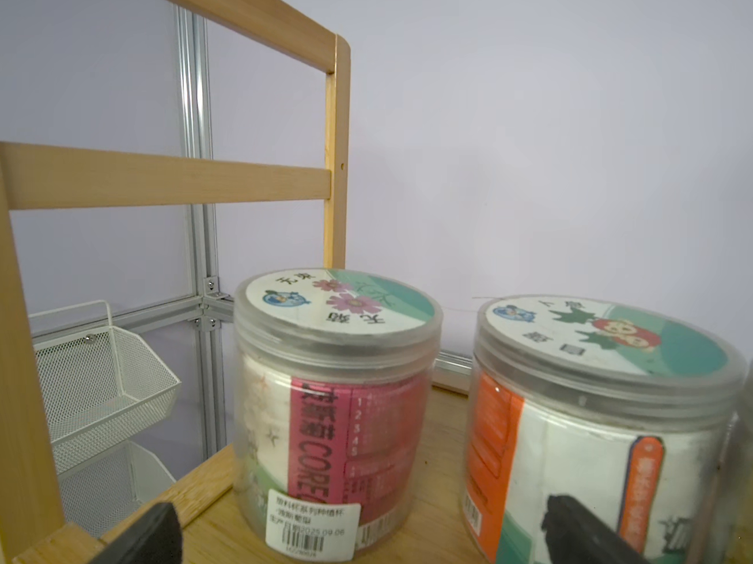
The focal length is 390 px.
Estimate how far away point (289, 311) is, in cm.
13.2
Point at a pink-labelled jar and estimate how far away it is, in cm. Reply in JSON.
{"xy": [335, 416], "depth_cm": 12.9}
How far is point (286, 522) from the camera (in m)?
0.143
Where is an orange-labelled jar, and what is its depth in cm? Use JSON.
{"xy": [593, 439], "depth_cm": 11.4}
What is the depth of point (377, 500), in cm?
14.4
